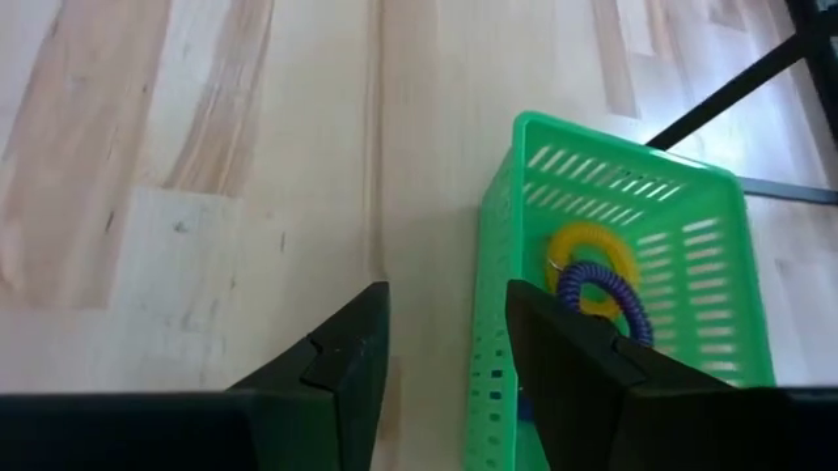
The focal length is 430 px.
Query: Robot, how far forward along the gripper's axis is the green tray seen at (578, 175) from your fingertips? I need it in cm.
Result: ~9.3 cm
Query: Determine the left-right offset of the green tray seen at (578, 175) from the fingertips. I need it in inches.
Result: 2.4 in right
